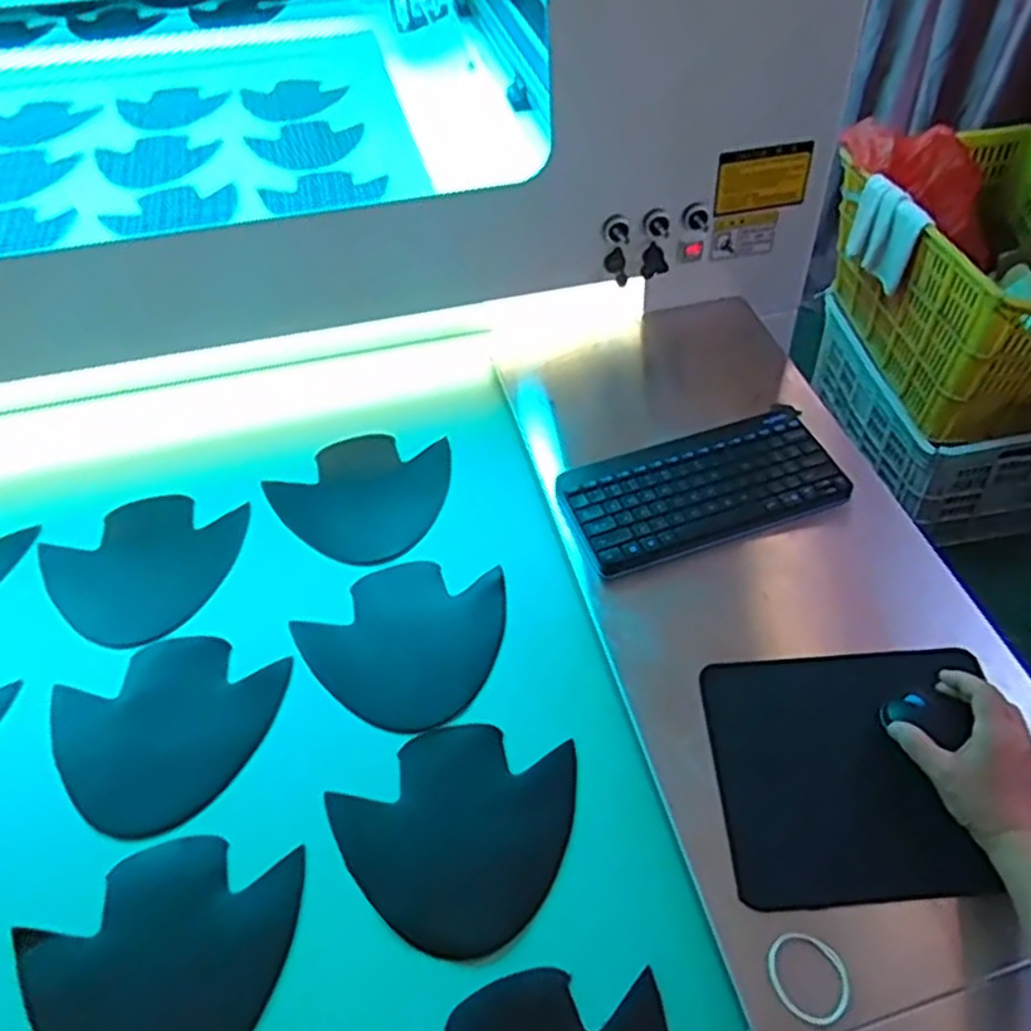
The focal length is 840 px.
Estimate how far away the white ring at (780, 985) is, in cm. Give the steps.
Endpoints: (809, 935), (809, 1026)
Physical span ≈ 6.3 cm
Span in pixels = 1026 - 935 = 91 px
Depth = focal length × physical span / span in pixels = 840 × 6.3 / 91 = 58.2 cm
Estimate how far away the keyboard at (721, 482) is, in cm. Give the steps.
Endpoints: (576, 531), (827, 452)
Physical span ≈ 27.6 cm
Span in pixels = √((827 - 576)² + (531 - 452)²) = 263 px
Depth = focal length × physical span / span in pixels = 840 × 27.6 / 263 = 88.2 cm
